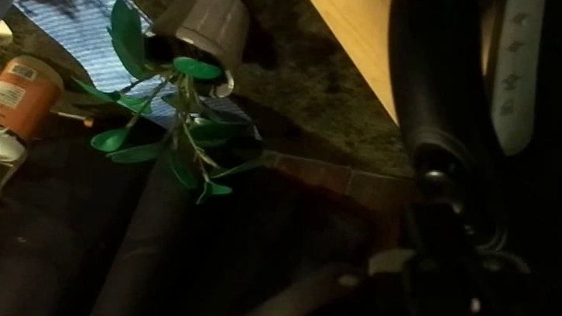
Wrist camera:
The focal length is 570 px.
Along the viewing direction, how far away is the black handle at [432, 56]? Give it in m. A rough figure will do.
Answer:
Roughly 0.16 metres.
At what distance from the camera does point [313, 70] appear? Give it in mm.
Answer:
Roughly 513 millimetres.
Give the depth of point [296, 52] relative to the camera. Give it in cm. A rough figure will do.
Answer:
Roughly 50 centimetres.
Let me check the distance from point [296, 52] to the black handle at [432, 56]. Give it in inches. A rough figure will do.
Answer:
Roughly 13 inches.
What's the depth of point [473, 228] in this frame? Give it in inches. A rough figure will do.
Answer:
Roughly 7 inches.
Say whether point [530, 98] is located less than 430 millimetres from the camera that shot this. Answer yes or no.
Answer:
Yes.
